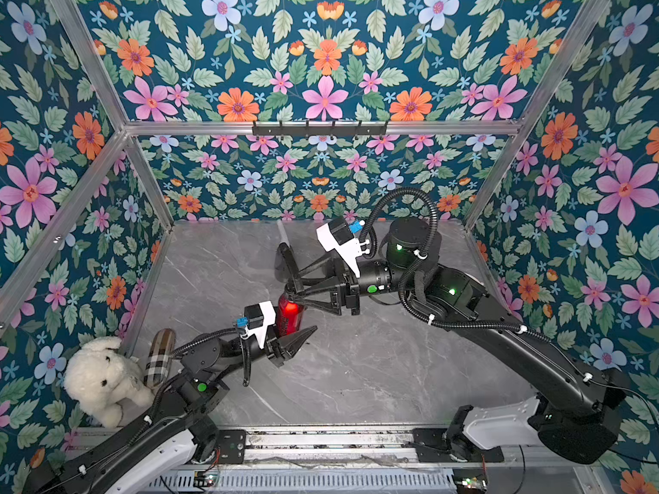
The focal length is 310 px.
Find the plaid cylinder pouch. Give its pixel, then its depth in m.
(158, 364), 0.848 m
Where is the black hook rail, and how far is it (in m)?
(360, 131), 0.939 m
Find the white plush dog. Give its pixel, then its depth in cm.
(99, 379), 67.8 cm
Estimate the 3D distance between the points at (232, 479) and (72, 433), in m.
0.412
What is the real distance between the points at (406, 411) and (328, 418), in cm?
20.4
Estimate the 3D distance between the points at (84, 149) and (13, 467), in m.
0.714
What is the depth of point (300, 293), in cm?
48.9
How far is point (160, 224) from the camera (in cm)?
123.5
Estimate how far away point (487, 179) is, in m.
1.109
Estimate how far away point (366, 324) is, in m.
0.966
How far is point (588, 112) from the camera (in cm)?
75.9
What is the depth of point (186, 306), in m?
1.004
